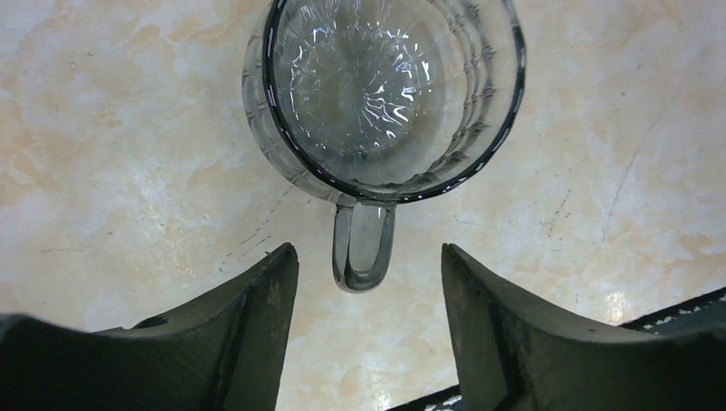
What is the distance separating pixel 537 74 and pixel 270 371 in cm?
20.1

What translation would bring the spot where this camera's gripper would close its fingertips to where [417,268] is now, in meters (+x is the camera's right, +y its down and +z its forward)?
(0.029, 0.018, 0.074)

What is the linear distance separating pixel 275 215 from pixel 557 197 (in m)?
0.17

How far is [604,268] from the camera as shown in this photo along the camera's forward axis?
0.24 m

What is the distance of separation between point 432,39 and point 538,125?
7.9cm

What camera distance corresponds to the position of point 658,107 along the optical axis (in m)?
0.23

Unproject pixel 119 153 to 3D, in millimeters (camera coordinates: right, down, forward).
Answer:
(-124, -26, 182)

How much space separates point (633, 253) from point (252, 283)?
256mm

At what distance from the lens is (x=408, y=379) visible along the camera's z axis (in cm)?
24.0

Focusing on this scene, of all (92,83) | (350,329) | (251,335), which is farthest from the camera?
(350,329)

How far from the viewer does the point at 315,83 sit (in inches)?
7.49

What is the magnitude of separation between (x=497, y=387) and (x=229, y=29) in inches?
7.31

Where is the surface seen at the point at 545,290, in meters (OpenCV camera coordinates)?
(0.116, 0.056, 0.241)

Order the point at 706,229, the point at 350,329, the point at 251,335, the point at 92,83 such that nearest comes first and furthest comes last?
1. the point at 251,335
2. the point at 92,83
3. the point at 350,329
4. the point at 706,229

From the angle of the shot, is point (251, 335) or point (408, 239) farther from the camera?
point (408, 239)

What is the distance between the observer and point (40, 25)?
16.6cm

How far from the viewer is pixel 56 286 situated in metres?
0.19

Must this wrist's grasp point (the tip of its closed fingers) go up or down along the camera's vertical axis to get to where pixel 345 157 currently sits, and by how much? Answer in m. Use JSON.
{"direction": "up", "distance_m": 0.045}

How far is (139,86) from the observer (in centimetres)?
17.7

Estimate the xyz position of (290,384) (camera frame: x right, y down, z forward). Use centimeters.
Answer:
(-4.8, 11.0, 22.7)

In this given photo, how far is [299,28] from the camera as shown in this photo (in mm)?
183

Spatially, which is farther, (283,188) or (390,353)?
(390,353)

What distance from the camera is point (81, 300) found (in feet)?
0.64

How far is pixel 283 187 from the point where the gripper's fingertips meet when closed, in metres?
0.07

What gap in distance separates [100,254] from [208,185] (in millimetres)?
67

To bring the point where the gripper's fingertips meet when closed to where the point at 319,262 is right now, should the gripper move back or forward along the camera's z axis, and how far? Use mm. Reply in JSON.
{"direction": "forward", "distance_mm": 63}

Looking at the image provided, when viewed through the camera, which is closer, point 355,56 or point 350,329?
point 355,56
